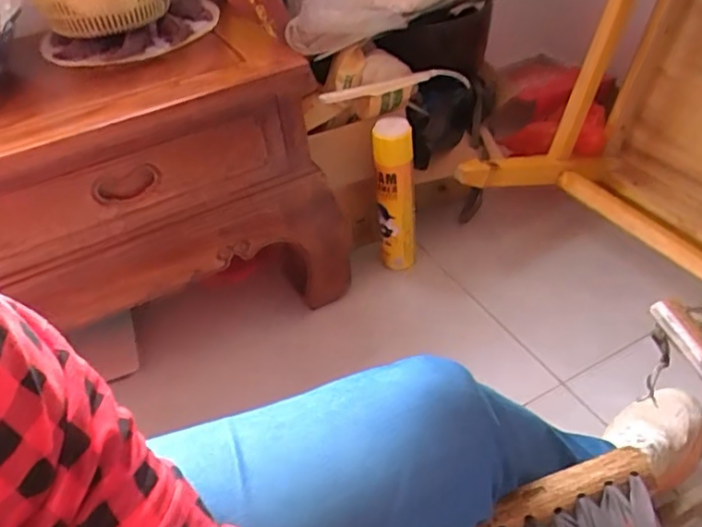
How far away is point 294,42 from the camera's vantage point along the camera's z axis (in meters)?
1.086

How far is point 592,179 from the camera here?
1.142m

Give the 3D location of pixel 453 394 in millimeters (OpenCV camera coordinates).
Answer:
(68, 87, 403)

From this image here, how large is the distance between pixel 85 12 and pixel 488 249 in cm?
77.5

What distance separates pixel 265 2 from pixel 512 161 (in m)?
0.528

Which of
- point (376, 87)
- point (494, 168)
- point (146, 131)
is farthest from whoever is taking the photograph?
point (494, 168)

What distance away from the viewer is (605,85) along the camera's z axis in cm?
119.4

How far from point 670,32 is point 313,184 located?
2.129ft

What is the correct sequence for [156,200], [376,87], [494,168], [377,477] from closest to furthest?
[377,477] < [156,200] < [376,87] < [494,168]

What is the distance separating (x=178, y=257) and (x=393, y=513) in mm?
608

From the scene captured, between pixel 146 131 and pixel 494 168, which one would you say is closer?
pixel 146 131

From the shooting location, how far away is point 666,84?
988 millimetres

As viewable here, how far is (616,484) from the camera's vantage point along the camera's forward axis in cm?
45.8

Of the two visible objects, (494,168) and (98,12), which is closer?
(98,12)

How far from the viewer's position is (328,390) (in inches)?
16.07

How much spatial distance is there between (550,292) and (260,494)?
0.845 meters

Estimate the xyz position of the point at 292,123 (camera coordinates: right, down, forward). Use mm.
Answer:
(-85, -203, 874)

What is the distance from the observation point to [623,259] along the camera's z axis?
3.481ft

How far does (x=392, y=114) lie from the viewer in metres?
0.984

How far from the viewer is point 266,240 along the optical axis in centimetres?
91.8

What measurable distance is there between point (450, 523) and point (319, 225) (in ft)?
1.972

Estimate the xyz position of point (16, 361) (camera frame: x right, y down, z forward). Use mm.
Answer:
(-130, 38, 234)

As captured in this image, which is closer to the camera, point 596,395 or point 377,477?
point 377,477
